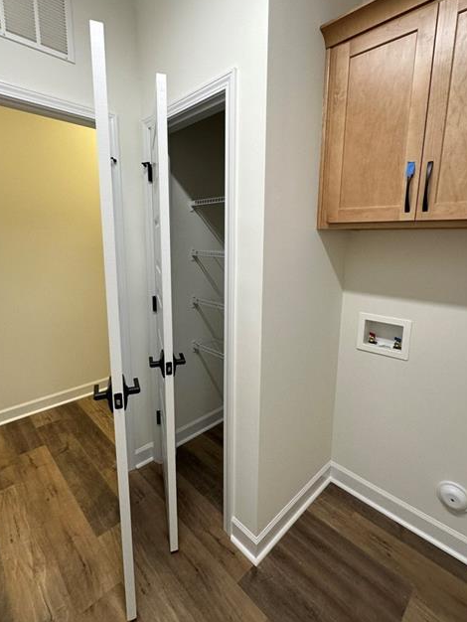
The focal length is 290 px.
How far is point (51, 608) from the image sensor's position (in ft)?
4.19

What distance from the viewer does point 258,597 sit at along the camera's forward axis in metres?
1.34

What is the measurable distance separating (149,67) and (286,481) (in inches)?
91.6

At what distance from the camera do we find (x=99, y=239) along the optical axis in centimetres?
277

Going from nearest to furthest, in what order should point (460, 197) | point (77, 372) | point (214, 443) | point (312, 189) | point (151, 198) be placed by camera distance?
point (460, 197) < point (312, 189) < point (151, 198) < point (214, 443) < point (77, 372)

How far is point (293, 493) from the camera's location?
1691mm

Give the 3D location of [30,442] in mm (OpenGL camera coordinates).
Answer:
(-1545, -981, -2272)

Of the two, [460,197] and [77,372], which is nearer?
[460,197]

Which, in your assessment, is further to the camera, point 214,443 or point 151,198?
point 214,443

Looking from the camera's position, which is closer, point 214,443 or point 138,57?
point 138,57

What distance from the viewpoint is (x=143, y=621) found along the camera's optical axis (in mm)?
1246

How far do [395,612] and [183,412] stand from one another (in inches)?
58.7

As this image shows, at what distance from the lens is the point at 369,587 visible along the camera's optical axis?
140 centimetres

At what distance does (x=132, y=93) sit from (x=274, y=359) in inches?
65.1

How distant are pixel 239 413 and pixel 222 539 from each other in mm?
712

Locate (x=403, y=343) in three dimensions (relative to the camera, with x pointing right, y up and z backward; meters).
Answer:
(0.85, -0.15, -1.52)

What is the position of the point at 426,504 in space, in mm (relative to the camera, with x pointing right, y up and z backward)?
(974, -965, -1596)

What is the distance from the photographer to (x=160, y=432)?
6.49 feet

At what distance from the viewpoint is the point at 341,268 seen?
1641 millimetres

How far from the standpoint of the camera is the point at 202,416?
2431 millimetres

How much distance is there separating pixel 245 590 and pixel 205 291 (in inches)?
63.8

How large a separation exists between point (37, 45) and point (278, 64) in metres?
1.13

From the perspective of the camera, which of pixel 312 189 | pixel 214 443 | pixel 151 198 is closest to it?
pixel 312 189
